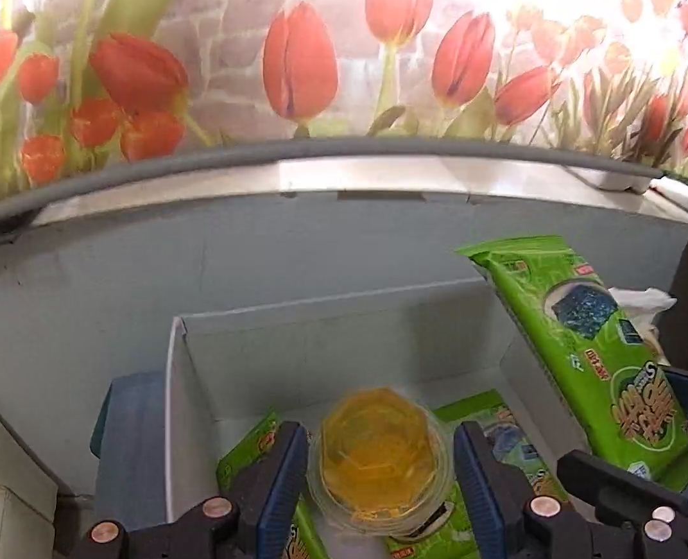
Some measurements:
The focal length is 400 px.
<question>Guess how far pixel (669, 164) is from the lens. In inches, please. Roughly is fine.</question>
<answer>around 18 inches</answer>
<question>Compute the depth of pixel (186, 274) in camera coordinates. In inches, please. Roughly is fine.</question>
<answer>around 16 inches</answer>
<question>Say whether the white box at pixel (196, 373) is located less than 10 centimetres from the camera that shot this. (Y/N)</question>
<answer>N</answer>
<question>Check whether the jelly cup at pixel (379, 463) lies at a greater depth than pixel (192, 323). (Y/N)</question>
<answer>N</answer>
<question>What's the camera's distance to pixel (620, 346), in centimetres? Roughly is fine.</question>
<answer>around 14 centimetres</answer>
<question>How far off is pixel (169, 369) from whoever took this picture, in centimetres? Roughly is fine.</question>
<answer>around 20 centimetres</answer>
